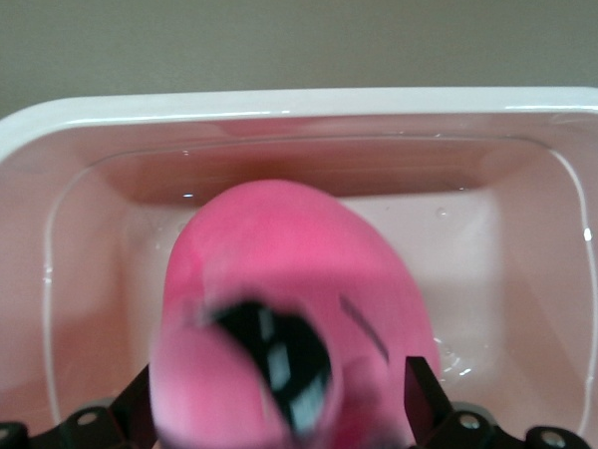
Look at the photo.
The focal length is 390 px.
Please tell me the depth of the box at x=299, y=103 as seen from the camera.
A: 34 cm
B: 16 cm

B

Please tell me the depth of the toy at x=299, y=252 as seen from the camera.
A: 27 cm
B: 13 cm
C: 18 cm

C

Across and up/down, how far is the toy at x=299, y=252 from where the TCP is pointing?
A: 0 cm to the right / 4 cm down
B: 0 cm to the right / 4 cm up

B

If I want the fingers aimed exactly at the box at x=299, y=103, how do I shift them without going forward?
A: 0 cm to the right / 11 cm up
B: 0 cm to the right / 11 cm down

A

